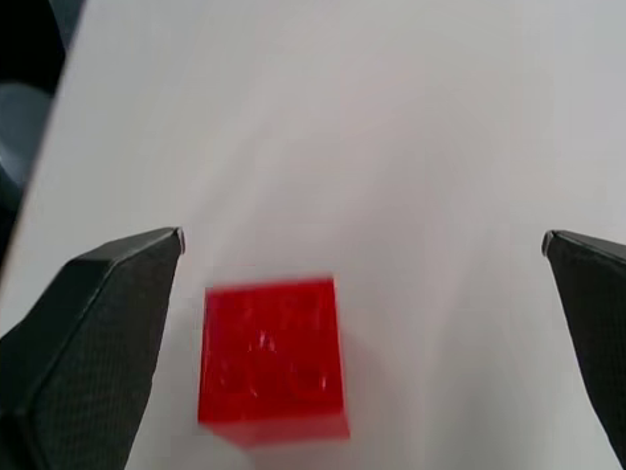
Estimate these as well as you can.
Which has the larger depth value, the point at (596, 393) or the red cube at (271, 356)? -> the red cube at (271, 356)
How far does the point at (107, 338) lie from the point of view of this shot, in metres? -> approx. 0.071 metres
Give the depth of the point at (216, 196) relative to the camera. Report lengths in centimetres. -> approx. 18.1 centimetres
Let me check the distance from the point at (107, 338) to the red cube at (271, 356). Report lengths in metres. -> approx. 0.048 metres
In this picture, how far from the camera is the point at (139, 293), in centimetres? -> approx. 8.2 centimetres
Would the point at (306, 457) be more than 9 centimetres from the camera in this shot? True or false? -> true
